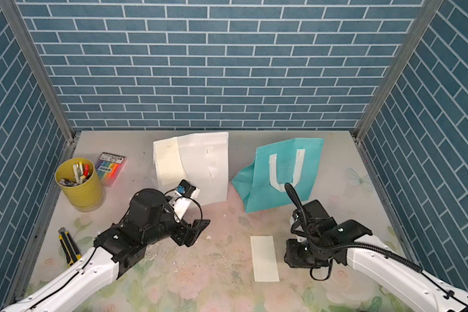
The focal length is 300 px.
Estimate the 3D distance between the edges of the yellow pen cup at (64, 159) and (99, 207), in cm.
18.9
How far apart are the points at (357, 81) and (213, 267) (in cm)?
81.5
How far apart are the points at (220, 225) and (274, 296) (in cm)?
26.4
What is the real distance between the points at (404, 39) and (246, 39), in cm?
49.7
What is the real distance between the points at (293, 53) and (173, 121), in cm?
51.3
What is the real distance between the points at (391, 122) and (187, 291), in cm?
89.5
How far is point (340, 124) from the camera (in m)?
1.244
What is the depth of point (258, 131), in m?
1.254
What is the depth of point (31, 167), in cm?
100.1
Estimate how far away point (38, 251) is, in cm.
93.3
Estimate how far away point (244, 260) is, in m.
0.901
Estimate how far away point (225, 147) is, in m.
0.940
